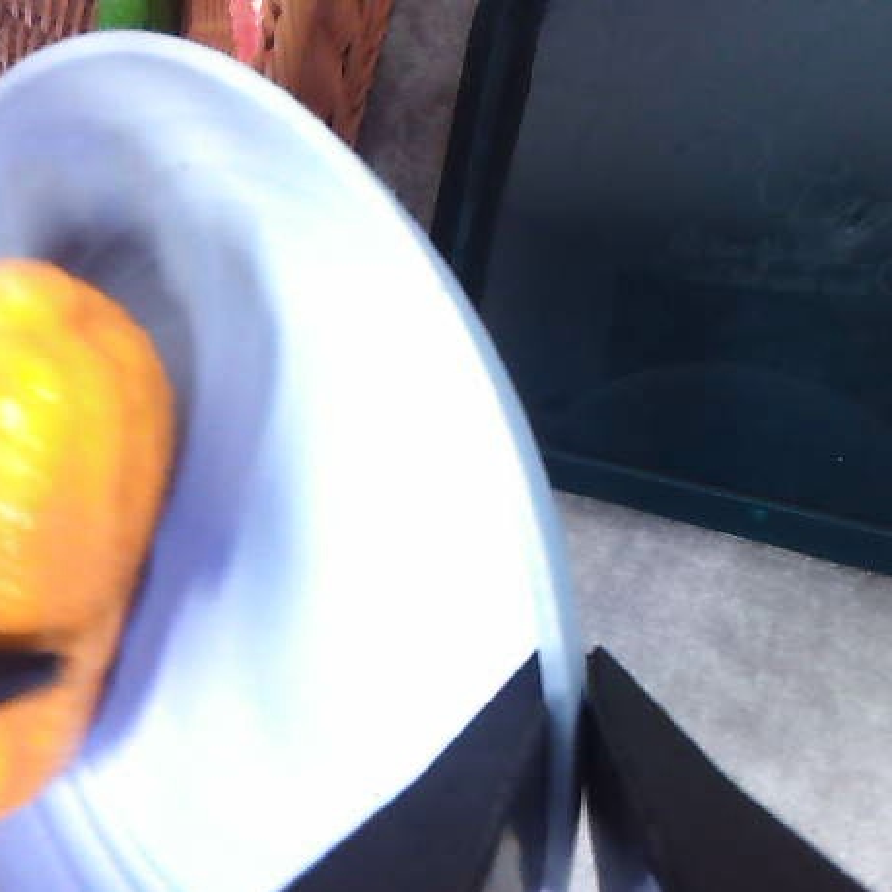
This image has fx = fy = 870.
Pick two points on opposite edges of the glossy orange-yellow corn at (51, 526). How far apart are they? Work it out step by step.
Real size ≈ 10.4 cm
Edge pixels: (51, 265), (51, 778)
Apparent size = 778 − 265 = 513 px
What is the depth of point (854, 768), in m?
0.210
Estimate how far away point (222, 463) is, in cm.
16.7
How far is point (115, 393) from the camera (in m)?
0.157
